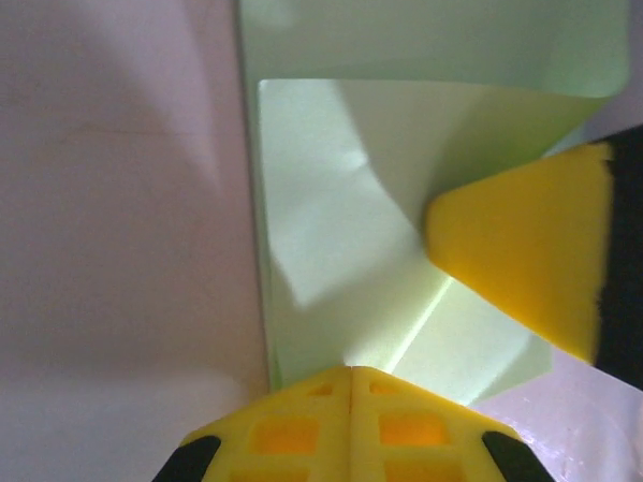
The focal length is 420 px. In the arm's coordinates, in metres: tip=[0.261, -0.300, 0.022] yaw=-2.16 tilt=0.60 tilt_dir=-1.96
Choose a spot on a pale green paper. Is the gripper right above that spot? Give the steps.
Pale green paper: pixel (476, 69)
Going straight down, the gripper lands at: (341, 379)
Error right in the picture ≈ 0.034 m
Error up in the picture ≈ 0.066 m
Picture right, in the arm's axes = (cos(yaw), sin(yaw)) = (cos(-2.16), sin(-2.16)) = (-0.556, -0.831)
Picture up, in the arm's axes = (-sin(yaw), cos(yaw)) = (0.831, -0.556)
Move = error right · picture right + error up · picture up = 0.034 · (-0.556, -0.831) + 0.066 · (0.831, -0.556) = (0.036, -0.065) m
Goal = tip + move = (0.261, -0.300) + (0.036, -0.065) = (0.297, -0.365) m
Distance to move = √(0.036² + (-0.065)²) = 0.074 m
Lined up (within 0.02 m)? 0.074 ≥ 0.02, so no
